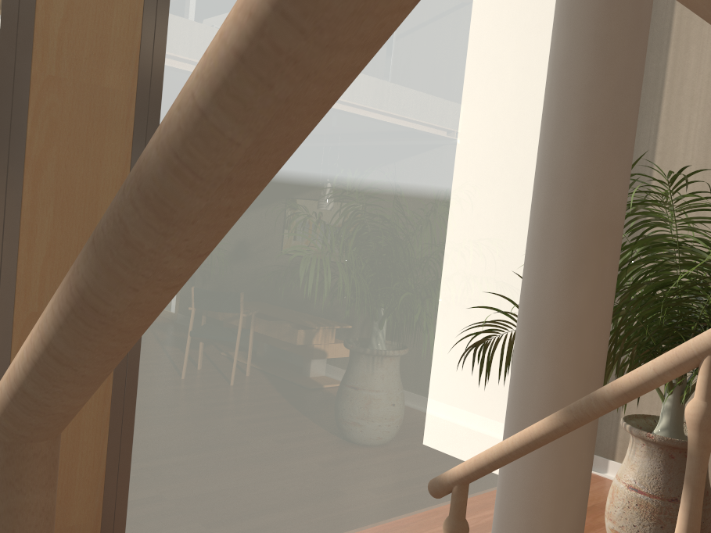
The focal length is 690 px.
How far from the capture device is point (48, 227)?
7.87ft

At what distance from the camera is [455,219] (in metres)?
3.84

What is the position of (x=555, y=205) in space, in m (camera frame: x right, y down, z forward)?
(0.42, -0.13, 1.46)

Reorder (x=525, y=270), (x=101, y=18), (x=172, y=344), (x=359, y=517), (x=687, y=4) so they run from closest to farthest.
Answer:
(x=525, y=270) < (x=687, y=4) < (x=101, y=18) < (x=172, y=344) < (x=359, y=517)

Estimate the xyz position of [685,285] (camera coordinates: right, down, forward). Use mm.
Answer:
(1444, 84, 3002)

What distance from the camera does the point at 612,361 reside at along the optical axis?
10.7ft

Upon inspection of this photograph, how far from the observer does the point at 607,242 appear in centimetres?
144

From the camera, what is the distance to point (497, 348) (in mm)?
4240

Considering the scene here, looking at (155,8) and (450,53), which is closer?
(155,8)

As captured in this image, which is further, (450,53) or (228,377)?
(450,53)

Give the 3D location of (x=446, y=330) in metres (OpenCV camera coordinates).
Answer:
(0.51, 0.36, 3.89)

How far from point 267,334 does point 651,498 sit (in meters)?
2.00

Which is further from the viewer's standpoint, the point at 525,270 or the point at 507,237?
the point at 507,237

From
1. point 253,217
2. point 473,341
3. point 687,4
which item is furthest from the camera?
point 473,341

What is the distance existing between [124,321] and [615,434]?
5.07 m

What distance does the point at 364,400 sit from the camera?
11.6ft

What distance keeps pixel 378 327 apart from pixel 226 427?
37.3 inches

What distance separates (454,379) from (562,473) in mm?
2547

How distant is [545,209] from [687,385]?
7.26 feet

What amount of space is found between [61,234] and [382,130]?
160cm

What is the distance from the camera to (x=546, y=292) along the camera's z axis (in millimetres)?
1464

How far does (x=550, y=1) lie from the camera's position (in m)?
4.19

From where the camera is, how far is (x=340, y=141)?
10.6ft
